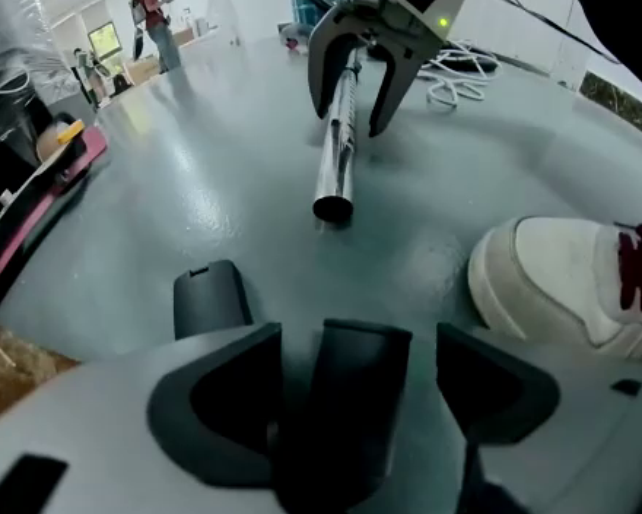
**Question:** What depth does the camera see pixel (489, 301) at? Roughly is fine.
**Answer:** Approximately 4 inches

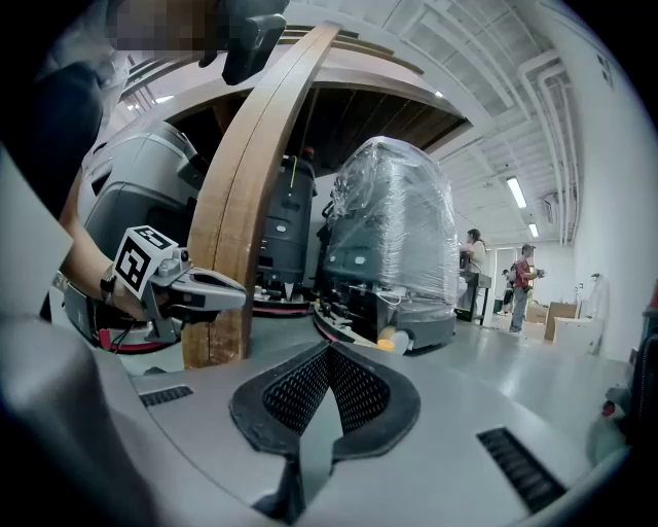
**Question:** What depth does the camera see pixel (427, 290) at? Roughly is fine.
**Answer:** Approximately 23 inches

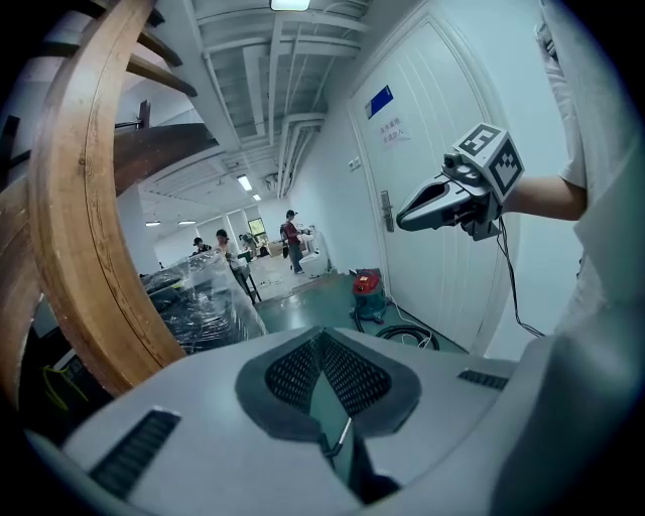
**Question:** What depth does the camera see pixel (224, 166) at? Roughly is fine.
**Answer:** Approximately 94 inches

